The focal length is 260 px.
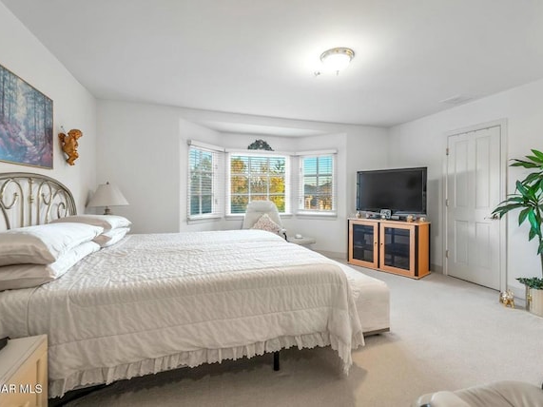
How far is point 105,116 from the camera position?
355 cm

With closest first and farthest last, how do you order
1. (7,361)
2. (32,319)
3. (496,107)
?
(7,361) < (32,319) < (496,107)

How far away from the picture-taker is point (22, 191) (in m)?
2.05

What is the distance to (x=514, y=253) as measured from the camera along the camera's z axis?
310cm

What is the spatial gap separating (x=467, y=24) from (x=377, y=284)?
2.14m

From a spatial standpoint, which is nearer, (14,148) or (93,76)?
(14,148)

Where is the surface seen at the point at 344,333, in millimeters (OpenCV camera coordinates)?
(459, 808, 1609)

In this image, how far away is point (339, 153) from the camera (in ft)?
16.3

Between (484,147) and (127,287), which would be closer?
(127,287)

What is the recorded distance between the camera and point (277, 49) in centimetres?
230

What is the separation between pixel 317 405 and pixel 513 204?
9.61 feet

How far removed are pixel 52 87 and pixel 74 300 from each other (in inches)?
86.0

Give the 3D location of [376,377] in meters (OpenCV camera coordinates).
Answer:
(0.71, 1.17, 1.74)

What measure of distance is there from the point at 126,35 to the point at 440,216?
4598 mm

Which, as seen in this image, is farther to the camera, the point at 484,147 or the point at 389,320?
the point at 484,147

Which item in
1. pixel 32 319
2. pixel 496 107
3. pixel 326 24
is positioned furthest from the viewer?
pixel 496 107

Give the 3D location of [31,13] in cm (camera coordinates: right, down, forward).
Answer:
(-171, -135, 191)

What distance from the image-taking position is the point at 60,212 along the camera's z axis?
2628 mm

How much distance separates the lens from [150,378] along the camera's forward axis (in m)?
1.76

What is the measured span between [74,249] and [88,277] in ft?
1.36

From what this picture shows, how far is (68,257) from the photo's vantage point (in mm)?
1684

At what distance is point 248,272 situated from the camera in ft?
5.37

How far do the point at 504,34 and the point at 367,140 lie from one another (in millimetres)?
2936
